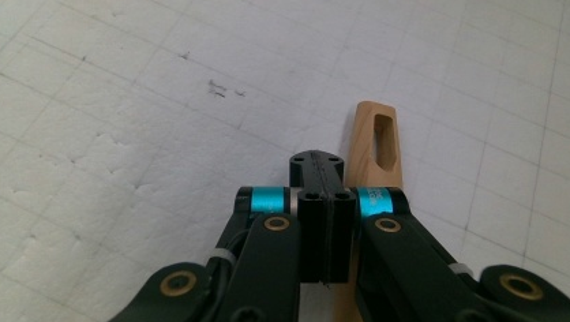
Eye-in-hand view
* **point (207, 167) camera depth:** 11.0 cm
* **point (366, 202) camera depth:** 7.8 cm
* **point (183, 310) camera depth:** 5.0 cm
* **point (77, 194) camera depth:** 10.3 cm
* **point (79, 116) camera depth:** 11.2 cm
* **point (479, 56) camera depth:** 13.7 cm
